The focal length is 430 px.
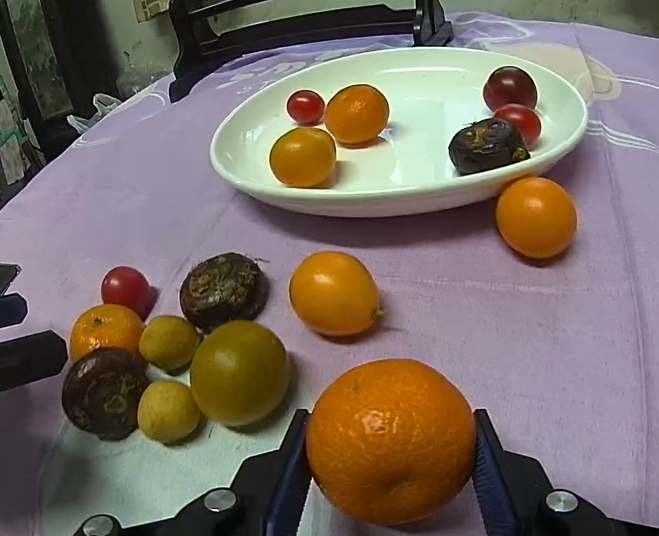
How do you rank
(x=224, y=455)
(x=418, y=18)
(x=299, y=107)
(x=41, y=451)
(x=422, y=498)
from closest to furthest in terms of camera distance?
(x=422, y=498) < (x=224, y=455) < (x=41, y=451) < (x=299, y=107) < (x=418, y=18)

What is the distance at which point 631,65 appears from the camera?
309mm

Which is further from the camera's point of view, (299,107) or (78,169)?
(78,169)

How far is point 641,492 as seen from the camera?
0.316ft

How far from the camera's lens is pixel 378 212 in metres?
0.200

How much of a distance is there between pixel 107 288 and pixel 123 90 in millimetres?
1524

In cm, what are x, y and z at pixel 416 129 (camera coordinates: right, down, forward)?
(5.8, -9.9, 28.6)

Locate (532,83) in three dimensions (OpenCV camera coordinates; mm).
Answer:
(135, -132, 251)

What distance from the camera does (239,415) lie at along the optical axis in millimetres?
143

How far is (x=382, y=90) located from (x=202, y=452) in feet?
1.022

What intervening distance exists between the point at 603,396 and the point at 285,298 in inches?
5.76

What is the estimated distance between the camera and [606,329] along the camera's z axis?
0.476 feet

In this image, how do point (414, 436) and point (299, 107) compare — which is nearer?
point (414, 436)

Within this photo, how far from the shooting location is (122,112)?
0.535 m

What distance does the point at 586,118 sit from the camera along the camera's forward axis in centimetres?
20.6

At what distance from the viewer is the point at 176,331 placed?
18.2 cm

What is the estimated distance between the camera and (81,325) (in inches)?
7.17

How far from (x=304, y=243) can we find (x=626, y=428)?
6.98 inches

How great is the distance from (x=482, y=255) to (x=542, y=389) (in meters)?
0.076

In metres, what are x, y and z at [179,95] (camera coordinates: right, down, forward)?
(-0.217, -0.244, 0.541)

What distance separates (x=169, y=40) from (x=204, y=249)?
4.684 feet

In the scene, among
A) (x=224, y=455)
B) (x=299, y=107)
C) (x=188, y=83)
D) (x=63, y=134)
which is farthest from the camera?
(x=63, y=134)

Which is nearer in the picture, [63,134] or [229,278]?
[229,278]
